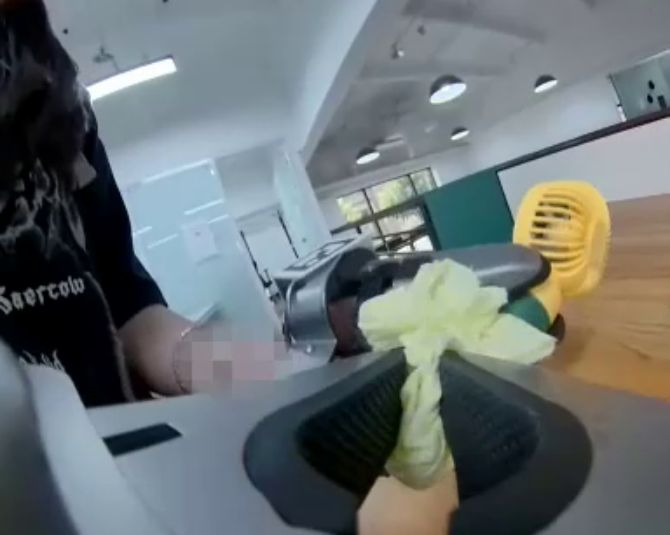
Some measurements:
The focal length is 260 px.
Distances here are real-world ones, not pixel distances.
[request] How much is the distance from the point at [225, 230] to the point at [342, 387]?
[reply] 3.67 m
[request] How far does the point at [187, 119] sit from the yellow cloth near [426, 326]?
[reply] 4.08 m
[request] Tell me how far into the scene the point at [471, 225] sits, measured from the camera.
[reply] 1.25 m
